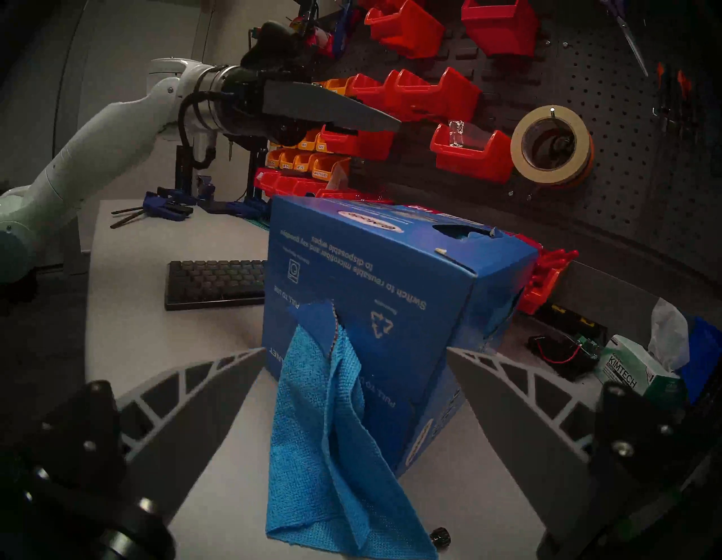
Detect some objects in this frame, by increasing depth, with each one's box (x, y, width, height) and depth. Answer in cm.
- black knob: [430, 527, 21, 22]; 15.2 cm
- blue cardboard box: [263, 197, 274, 279]; 15.6 cm
- blue microfiber cloth: [266, 302, 172, 258]; 17.0 cm
- masking tape roll: [511, 105, 82, 81]; 35.9 cm
- red plastic bin: [461, 0, 78, 56]; 35.9 cm
- red plastic bin: [510, 233, 69, 82]; 36.2 cm
- black keyboard: [165, 260, 101, 50]; 37.8 cm
- red plastic bin: [430, 124, 84, 59]; 41.8 cm
- red plastic bin: [393, 67, 88, 54]; 45.7 cm
- red plastic bin: [364, 0, 80, 58]; 48.3 cm
- red plastic bin: [320, 125, 75, 36]; 64.6 cm
- orange plastic bin: [278, 148, 24, 22]; 92.7 cm
- blue clamp: [197, 175, 18, 25]; 94.7 cm

